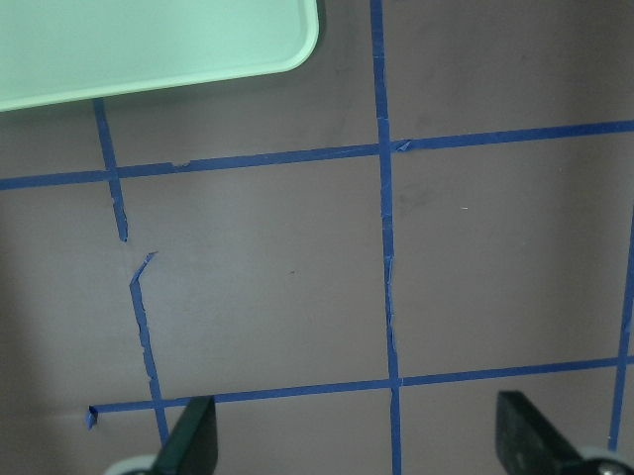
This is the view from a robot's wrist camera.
[INFO] the spot at pixel (118, 93) depth estimate: 37.9 cm.
[INFO] the spot at pixel (574, 130) depth estimate: 41.3 cm.
[INFO] the spot at pixel (351, 28) depth estimate: 38.4 cm.
[INFO] the spot at pixel (515, 175) depth estimate: 42.3 cm.
[INFO] the spot at pixel (431, 325) depth estimate: 46.1 cm.
[INFO] the spot at pixel (289, 458) depth estimate: 49.8 cm.
[INFO] distance from camera to the spot at pixel (556, 260): 44.6 cm.
[INFO] dist the spot at pixel (574, 130) to the spot at pixel (431, 325): 22.4 cm.
